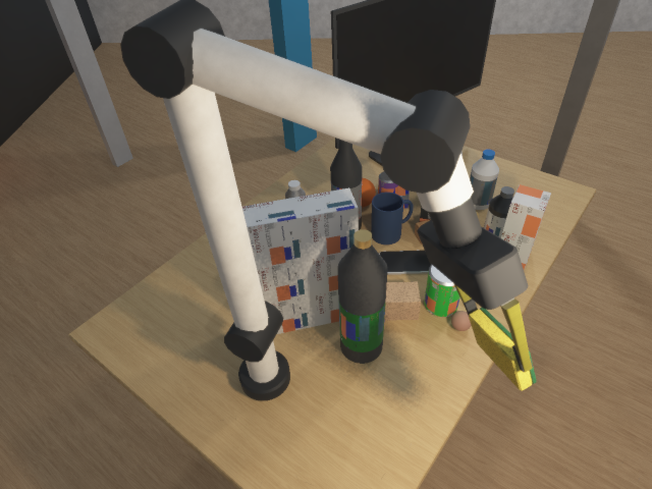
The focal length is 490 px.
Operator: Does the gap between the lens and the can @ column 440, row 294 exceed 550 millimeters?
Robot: yes
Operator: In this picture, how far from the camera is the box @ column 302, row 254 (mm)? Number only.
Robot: 902
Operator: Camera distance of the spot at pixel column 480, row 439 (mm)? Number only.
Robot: 1602
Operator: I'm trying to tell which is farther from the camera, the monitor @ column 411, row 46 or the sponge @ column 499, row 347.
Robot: monitor
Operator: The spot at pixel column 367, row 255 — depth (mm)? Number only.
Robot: 812
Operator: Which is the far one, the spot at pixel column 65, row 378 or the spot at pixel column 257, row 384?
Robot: spot at pixel column 65, row 378
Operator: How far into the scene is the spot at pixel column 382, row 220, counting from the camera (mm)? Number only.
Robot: 1180
